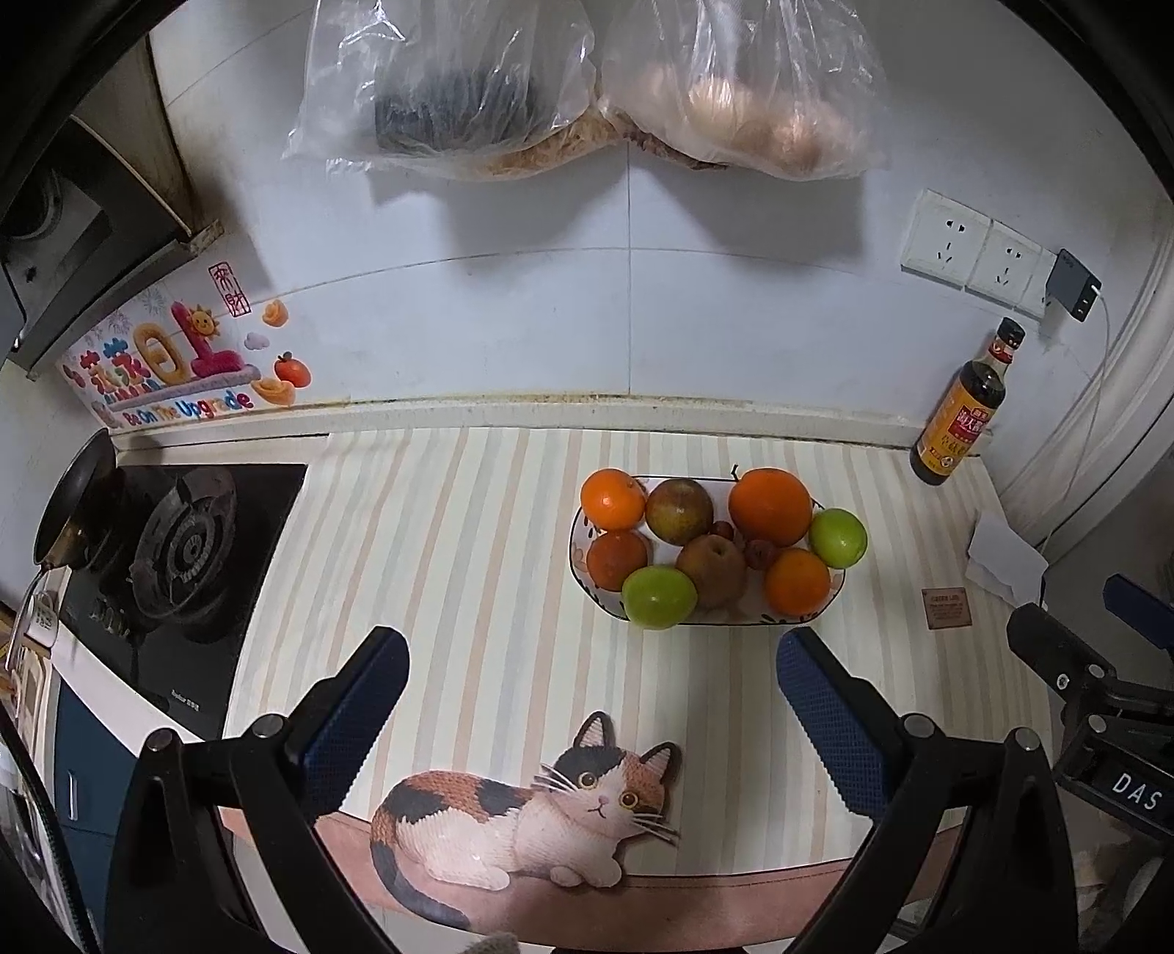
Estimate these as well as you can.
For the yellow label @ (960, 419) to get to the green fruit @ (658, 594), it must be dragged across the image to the left.
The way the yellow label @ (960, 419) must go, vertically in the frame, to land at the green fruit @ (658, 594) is down.
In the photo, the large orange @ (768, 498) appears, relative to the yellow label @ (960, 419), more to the left.
